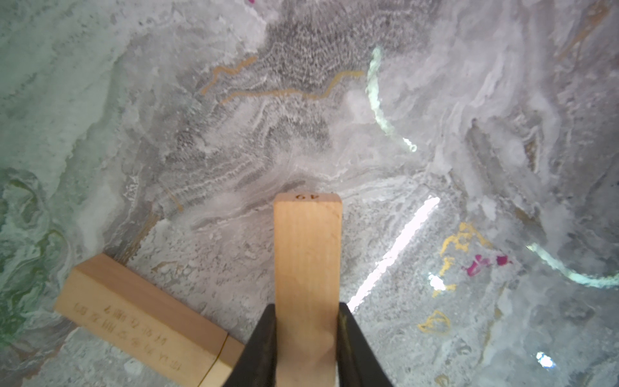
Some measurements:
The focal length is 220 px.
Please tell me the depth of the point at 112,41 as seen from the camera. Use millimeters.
92
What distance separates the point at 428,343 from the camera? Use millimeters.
115
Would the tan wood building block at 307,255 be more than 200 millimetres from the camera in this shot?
no
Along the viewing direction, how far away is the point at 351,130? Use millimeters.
97
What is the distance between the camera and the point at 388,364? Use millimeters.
117
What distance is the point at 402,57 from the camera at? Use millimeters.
91
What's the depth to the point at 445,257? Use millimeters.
106
